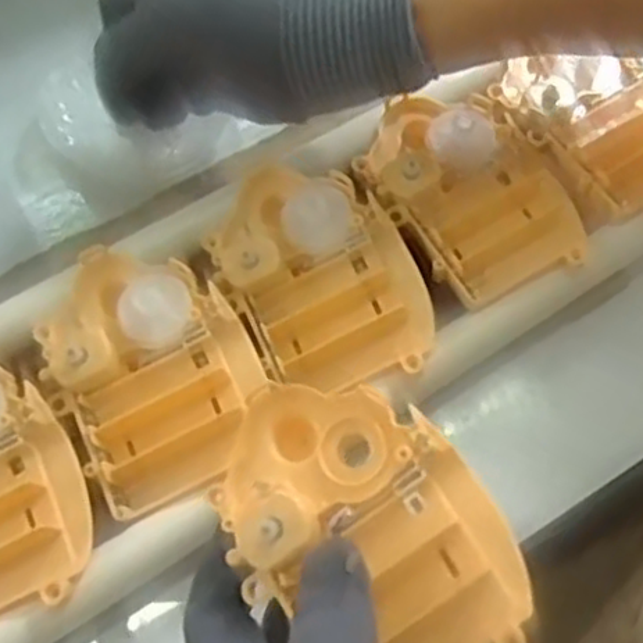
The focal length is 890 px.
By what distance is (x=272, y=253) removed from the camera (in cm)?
35.0

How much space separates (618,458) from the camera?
387 mm

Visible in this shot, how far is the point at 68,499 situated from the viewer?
0.313 m

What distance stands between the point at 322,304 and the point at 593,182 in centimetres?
12.5

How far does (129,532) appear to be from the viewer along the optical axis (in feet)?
1.023

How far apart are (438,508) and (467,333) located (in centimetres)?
10.2

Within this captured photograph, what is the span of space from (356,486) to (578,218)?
0.166 metres

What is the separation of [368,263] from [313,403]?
94 millimetres

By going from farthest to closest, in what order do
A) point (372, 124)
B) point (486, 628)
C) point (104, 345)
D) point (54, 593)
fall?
1. point (372, 124)
2. point (104, 345)
3. point (54, 593)
4. point (486, 628)

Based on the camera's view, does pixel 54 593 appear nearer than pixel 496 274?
Yes

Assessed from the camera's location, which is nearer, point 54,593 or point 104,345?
point 54,593

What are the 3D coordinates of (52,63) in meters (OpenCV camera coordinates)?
(-0.129, -0.124, 0.433)

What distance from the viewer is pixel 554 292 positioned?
1.176 ft

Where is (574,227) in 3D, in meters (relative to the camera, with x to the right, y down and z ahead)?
(0.105, -0.039, 0.368)

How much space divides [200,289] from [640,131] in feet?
0.686

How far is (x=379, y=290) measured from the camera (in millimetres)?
354

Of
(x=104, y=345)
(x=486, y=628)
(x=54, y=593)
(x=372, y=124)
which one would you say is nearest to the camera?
(x=486, y=628)

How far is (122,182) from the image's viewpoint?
0.404 m

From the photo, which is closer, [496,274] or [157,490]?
[157,490]

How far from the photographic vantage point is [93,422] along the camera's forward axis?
33.4cm

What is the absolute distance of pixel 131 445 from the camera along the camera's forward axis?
1.093ft

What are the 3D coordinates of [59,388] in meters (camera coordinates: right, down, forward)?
(-0.096, 0.025, 0.331)

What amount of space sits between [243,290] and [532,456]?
145mm
